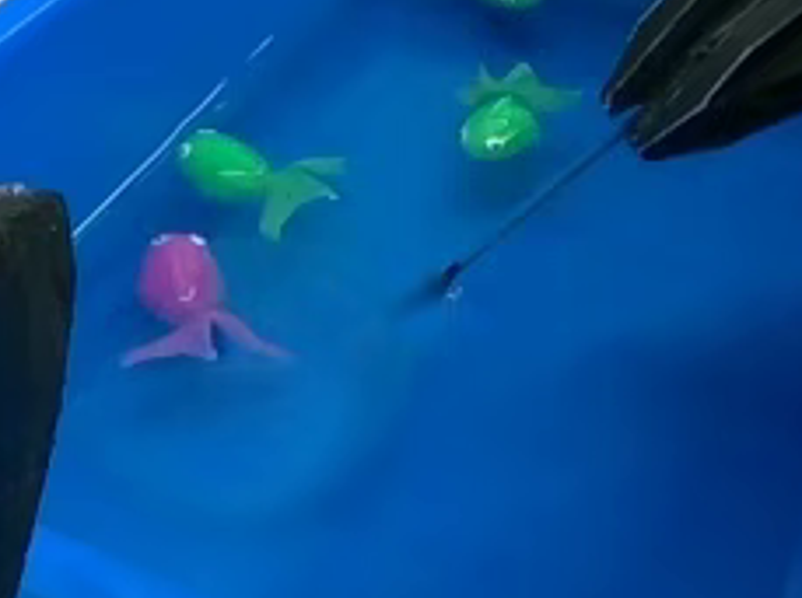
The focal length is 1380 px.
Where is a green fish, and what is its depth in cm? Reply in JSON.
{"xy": [225, 169], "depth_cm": 29.9}
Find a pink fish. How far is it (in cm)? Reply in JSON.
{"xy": [180, 281], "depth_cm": 27.0}
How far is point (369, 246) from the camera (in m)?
0.287
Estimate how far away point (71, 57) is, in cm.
25.8
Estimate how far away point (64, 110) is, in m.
0.263
